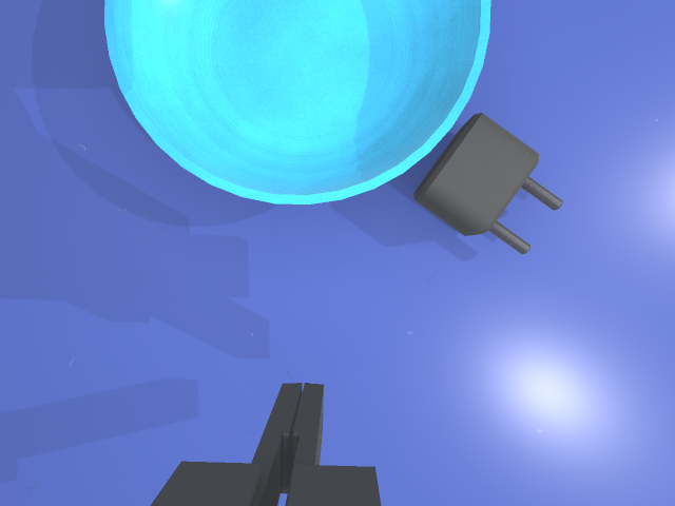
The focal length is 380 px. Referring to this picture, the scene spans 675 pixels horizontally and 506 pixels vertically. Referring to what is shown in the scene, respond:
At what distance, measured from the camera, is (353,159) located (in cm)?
13.3

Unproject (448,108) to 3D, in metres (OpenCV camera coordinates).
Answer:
(0.035, -0.046, 0.120)

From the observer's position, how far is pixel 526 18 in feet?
0.475

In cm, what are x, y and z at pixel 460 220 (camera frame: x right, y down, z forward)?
(4.1, -1.1, 12.6)

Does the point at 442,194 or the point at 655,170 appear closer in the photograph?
the point at 442,194

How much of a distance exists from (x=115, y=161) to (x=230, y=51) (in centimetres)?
6.1

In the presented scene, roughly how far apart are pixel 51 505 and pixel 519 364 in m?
0.188

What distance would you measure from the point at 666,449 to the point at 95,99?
255 millimetres

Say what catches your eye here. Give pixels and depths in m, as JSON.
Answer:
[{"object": "bowl", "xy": [296, 86], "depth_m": 0.141}, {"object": "plug", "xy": [482, 180], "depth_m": 0.122}]

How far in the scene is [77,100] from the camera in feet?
0.479

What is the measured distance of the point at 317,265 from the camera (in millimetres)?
146

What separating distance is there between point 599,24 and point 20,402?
0.865 ft

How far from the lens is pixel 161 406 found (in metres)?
0.147

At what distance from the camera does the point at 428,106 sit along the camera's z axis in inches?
5.08

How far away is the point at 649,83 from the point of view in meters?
0.144

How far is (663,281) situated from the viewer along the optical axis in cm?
14.5

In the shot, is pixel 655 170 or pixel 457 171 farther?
pixel 655 170
